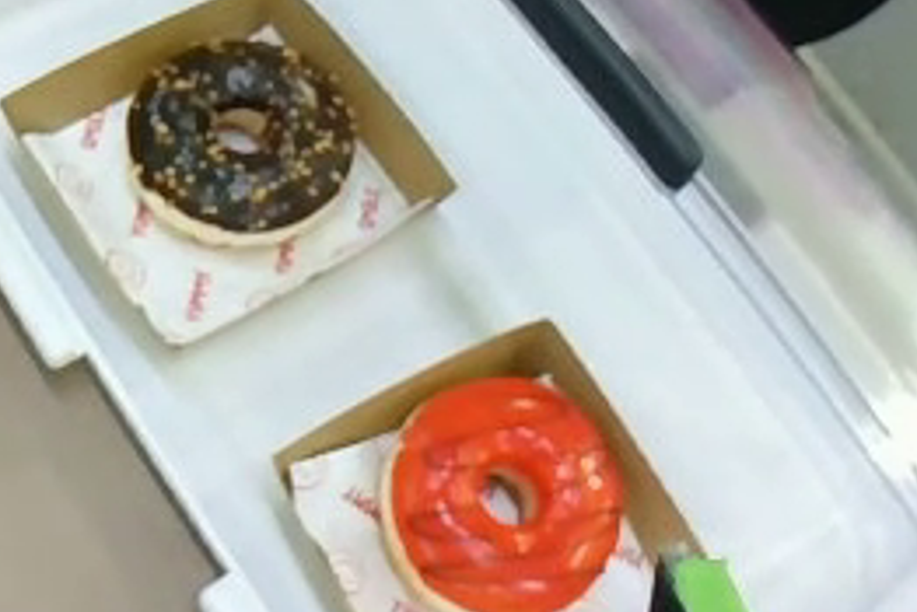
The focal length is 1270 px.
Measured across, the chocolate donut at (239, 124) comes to 0.090 metres.
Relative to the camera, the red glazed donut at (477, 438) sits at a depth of 0.456 metres.
